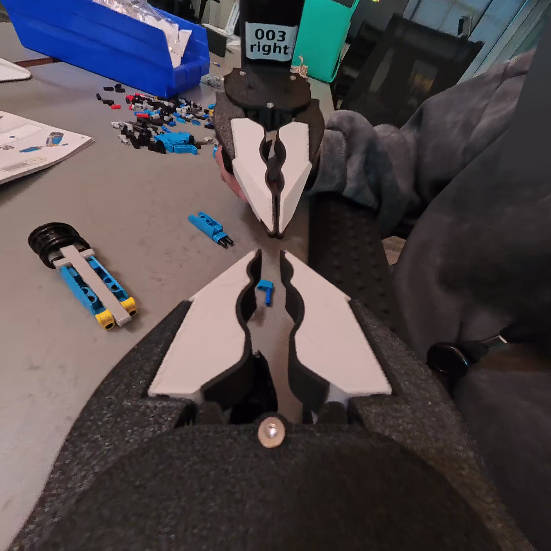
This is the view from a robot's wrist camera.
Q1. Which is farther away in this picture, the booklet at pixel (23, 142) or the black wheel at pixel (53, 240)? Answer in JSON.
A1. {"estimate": "booklet"}

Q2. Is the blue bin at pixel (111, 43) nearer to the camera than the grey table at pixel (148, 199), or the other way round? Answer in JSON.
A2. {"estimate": "grey table"}

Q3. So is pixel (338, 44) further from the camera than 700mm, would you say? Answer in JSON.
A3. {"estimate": true}

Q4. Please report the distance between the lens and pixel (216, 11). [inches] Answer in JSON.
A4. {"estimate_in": 150.7}

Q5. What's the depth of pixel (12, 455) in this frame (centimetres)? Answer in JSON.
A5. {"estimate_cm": 12.0}

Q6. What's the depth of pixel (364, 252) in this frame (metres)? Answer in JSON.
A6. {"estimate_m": 0.291}

